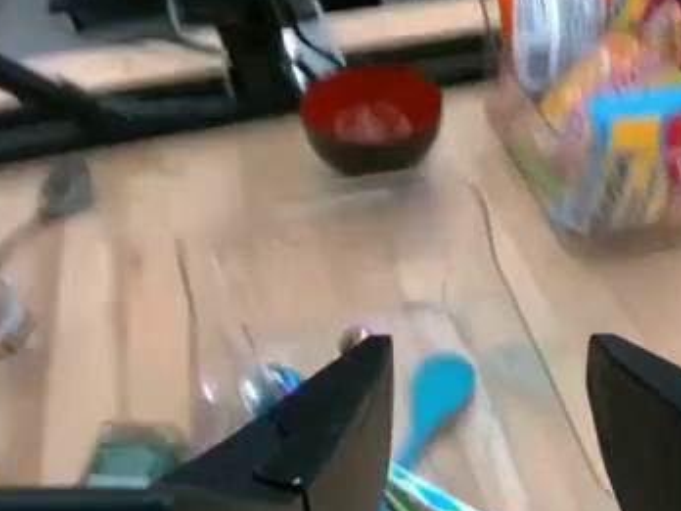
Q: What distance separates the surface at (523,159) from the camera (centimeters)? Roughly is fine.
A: 52 centimeters
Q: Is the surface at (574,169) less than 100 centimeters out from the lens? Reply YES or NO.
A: YES
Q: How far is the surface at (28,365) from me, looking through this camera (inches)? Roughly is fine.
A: 17 inches
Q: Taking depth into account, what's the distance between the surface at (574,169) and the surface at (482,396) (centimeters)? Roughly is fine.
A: 20 centimeters
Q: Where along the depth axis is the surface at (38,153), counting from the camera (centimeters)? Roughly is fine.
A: 59 centimeters
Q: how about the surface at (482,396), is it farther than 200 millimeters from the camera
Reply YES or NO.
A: YES
